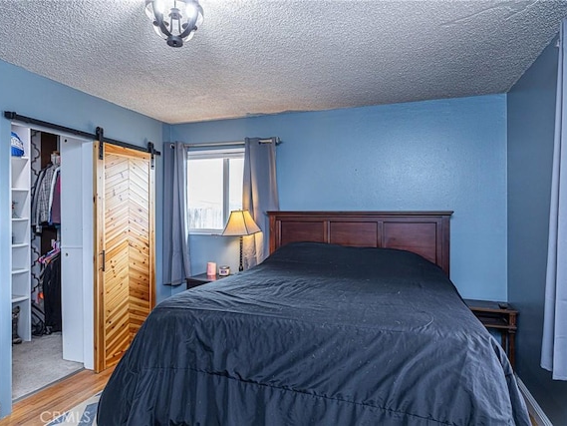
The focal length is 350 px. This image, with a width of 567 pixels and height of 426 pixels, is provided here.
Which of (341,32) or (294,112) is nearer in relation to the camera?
(341,32)

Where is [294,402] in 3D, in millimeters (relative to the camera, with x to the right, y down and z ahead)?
(50, 862, 1610)

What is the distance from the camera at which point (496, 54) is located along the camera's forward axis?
2.34 metres

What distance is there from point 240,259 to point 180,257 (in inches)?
28.7

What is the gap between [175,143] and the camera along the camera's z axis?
13.3 feet

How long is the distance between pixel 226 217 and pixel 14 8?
262cm

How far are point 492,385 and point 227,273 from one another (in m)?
2.83

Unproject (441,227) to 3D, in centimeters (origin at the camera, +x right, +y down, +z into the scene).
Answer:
(140, 13, 313)

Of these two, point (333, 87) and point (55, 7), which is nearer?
point (55, 7)

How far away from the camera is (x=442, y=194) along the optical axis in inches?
128

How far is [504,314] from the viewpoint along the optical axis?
2761 mm

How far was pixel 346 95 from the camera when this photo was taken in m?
3.14

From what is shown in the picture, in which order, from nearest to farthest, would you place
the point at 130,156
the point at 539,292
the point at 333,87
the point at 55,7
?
the point at 55,7
the point at 539,292
the point at 333,87
the point at 130,156

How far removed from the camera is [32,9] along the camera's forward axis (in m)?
1.82

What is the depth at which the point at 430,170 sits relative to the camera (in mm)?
3273

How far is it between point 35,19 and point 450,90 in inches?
117

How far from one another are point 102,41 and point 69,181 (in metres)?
1.57

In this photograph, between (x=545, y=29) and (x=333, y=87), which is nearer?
(x=545, y=29)

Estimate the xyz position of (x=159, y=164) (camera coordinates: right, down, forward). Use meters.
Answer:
(-1.42, -0.56, 4.07)

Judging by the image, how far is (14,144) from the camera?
3492 millimetres

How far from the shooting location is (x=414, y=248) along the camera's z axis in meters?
3.20

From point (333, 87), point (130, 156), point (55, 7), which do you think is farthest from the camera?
point (130, 156)

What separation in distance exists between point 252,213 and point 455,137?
2083mm
